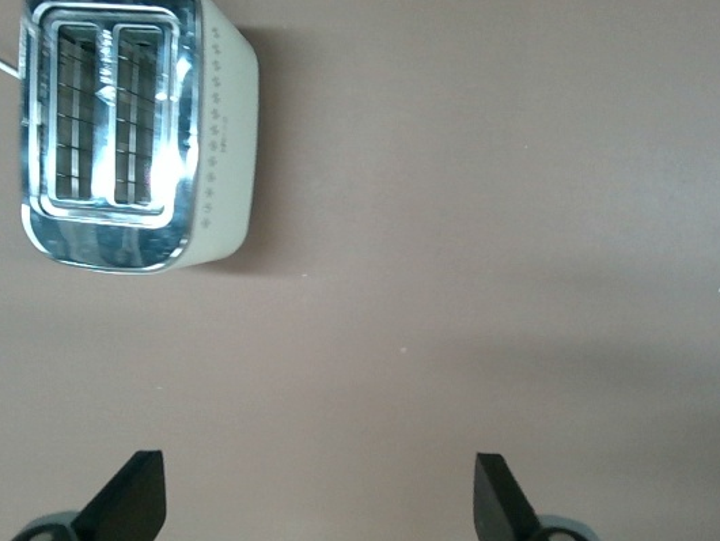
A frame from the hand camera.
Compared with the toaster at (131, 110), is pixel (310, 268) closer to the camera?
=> no
